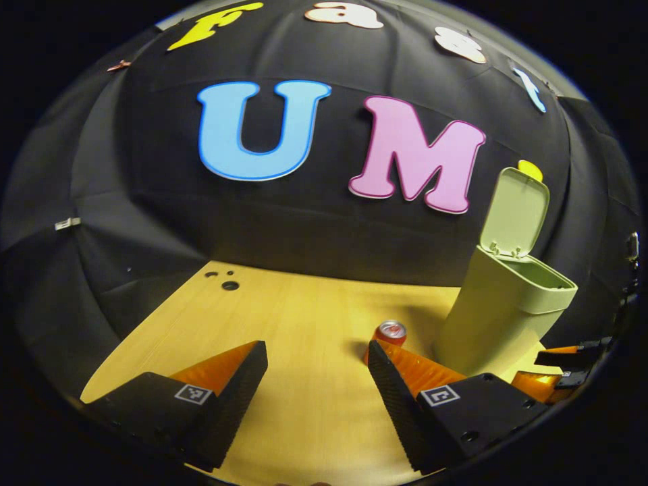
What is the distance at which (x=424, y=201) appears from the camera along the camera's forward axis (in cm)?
51.9

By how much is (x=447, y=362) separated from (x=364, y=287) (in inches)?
14.79

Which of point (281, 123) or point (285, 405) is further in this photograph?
point (281, 123)

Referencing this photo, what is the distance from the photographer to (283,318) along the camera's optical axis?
477 mm

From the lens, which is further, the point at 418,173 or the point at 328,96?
the point at 418,173

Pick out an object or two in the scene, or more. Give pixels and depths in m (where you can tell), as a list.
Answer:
- pop can [389,331]: 0.339 m
- pale green garbage bin [501,307]

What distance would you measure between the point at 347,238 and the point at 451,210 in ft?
1.027

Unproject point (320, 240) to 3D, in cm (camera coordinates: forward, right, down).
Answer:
(59.5, -0.8, -0.8)

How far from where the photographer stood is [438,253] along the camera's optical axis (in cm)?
59.5

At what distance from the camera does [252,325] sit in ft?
1.427

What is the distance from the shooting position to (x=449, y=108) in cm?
39.5

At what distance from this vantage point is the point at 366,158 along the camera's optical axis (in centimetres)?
47.8

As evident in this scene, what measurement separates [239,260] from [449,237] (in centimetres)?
64.6

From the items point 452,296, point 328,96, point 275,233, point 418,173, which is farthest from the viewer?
point 452,296

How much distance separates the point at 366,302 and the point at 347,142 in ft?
1.581

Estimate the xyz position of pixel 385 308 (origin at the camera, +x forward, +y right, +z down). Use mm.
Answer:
(566, 173, 208)

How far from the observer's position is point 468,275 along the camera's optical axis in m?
0.351

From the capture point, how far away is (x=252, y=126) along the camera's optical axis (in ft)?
1.422
